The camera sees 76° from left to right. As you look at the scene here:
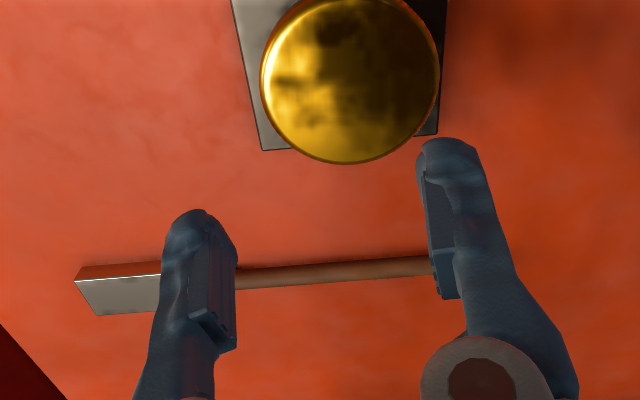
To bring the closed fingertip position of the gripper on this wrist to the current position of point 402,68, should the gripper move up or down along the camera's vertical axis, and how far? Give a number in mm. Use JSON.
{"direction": "up", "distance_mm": 58}

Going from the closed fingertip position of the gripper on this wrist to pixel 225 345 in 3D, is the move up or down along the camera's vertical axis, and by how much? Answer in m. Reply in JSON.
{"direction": "down", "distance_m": 0.033}

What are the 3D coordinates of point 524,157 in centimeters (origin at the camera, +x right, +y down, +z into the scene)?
(13.7, -2.8, 27.5)

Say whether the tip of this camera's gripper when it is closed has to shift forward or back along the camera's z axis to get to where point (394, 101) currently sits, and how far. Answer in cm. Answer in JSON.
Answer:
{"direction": "forward", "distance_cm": 6.0}

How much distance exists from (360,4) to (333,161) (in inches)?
2.80

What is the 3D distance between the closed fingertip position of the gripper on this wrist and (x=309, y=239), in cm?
19.5

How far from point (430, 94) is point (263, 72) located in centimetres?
7.4

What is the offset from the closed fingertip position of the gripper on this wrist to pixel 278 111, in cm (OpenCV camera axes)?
(-1.9, -4.2, 6.2)

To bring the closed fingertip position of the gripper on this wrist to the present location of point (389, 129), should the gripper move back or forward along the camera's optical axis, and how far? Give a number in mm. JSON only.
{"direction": "forward", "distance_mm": 68}

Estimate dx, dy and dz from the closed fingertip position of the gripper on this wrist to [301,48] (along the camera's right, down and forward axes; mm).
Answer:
(-8, -64, 46)

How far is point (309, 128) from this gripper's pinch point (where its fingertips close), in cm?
7.6

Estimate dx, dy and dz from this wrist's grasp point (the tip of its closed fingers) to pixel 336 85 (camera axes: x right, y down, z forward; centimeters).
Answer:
(0.7, -5.2, 5.6)

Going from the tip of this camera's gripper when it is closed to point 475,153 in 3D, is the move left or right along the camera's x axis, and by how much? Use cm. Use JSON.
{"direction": "right", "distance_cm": 4.0}

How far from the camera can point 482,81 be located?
24.4cm

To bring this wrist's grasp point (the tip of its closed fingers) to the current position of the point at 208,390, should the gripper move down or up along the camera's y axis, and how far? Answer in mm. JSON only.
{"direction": "down", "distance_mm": 38}

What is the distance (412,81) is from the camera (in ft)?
0.584

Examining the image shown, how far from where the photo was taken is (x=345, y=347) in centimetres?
39.8

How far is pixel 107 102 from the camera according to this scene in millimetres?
249

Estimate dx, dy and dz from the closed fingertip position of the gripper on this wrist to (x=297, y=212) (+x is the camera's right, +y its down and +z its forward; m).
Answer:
(-0.016, 0.007, 0.177)

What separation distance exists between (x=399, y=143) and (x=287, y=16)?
0.076 meters
